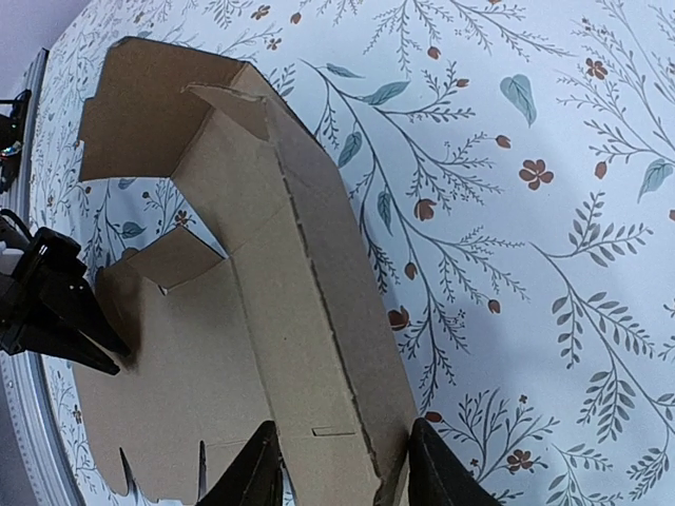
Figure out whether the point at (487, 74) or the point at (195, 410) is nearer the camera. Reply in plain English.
Looks like the point at (487, 74).
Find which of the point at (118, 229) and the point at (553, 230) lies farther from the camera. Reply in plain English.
I'd go with the point at (118, 229).
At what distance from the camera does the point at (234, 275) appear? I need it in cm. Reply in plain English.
That's 19.2 cm.
